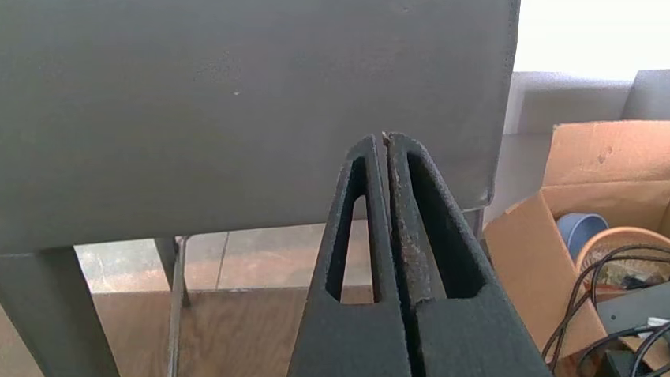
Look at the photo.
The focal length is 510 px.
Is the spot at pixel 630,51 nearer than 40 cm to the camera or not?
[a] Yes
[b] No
b
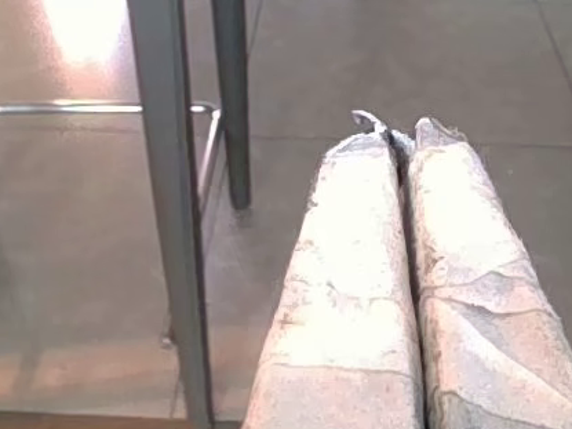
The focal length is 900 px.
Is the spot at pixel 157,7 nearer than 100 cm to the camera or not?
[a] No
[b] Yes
b
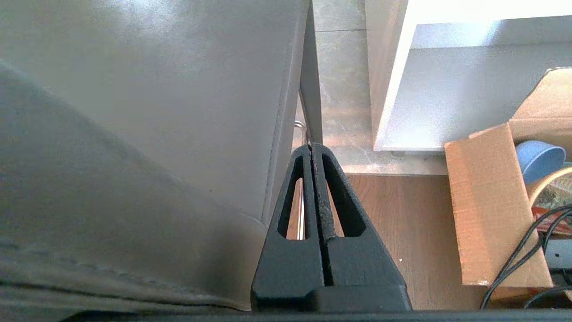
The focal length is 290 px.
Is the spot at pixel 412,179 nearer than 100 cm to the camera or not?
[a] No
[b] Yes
b
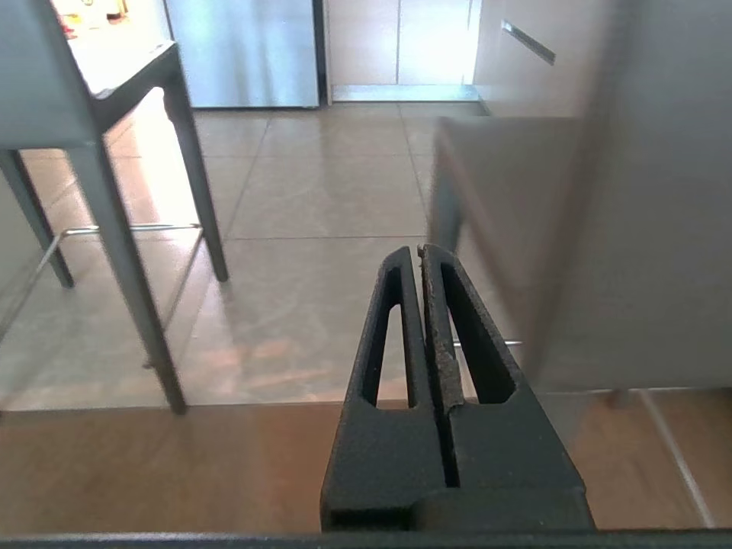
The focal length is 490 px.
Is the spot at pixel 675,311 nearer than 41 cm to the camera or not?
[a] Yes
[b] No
a
